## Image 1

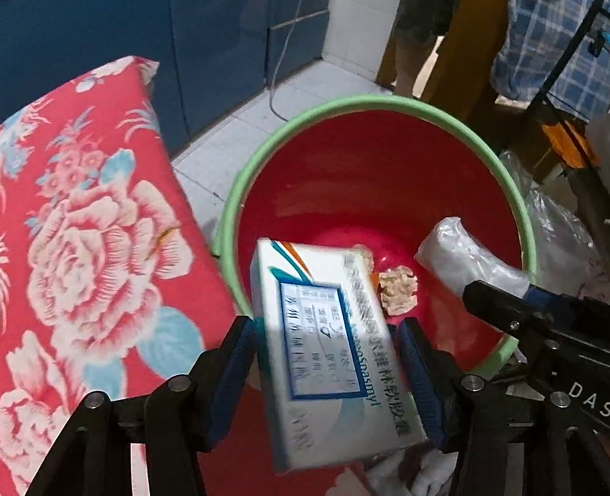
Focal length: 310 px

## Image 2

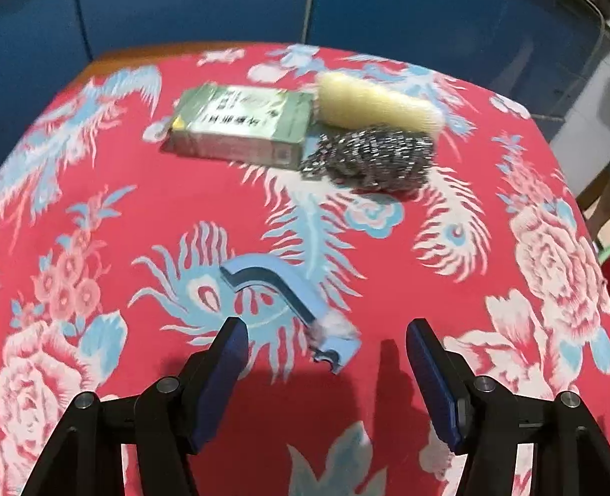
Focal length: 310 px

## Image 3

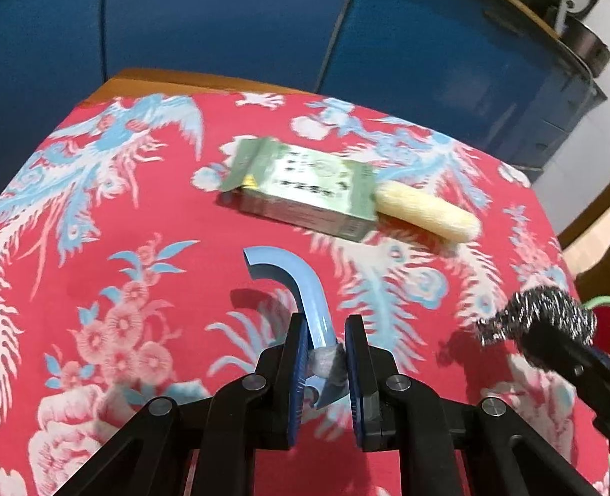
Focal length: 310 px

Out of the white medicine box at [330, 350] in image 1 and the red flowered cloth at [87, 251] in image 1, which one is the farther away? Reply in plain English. Probably the red flowered cloth.
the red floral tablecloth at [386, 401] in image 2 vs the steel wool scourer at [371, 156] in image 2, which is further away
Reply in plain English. The steel wool scourer.
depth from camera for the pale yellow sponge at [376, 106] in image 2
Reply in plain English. It's roughly 17.0 cm from the lens.
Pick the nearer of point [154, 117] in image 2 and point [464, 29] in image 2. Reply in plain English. The closer one is point [154, 117] in image 2.
